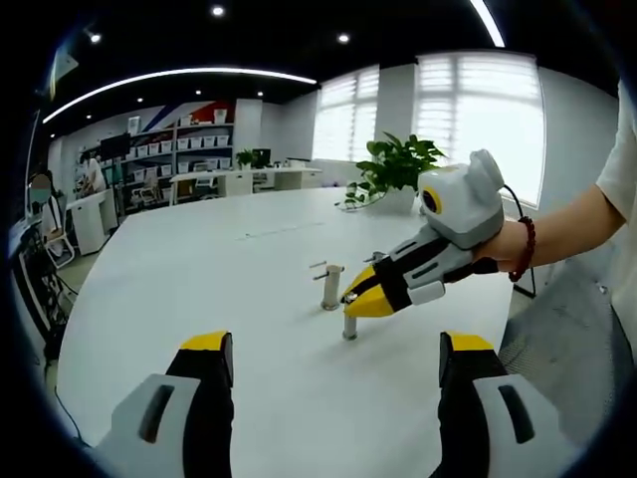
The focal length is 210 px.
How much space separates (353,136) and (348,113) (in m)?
0.508

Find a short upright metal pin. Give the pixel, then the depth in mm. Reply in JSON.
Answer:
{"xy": [348, 327], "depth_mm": 233}

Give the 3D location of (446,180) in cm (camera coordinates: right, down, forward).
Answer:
(9.3, -5.1, 15.0)

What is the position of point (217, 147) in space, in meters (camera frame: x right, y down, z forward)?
(-2.723, -2.239, 4.054)

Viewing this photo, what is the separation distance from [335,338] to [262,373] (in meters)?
0.103

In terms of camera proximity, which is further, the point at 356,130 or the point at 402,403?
the point at 356,130

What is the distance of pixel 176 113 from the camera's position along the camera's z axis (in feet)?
10.663

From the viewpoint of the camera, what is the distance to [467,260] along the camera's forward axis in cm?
15.4

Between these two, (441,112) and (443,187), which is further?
(441,112)

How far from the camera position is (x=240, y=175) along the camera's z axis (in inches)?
104.21

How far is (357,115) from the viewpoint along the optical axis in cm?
308.6

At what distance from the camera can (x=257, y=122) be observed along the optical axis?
448.1 centimetres

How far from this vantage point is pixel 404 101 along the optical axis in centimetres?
231.8

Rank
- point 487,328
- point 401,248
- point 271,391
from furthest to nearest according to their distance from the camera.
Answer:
point 487,328
point 401,248
point 271,391

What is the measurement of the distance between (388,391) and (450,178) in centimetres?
21.3

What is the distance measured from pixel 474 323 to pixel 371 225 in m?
0.471

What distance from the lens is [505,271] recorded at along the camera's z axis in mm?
171

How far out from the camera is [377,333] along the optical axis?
258 mm
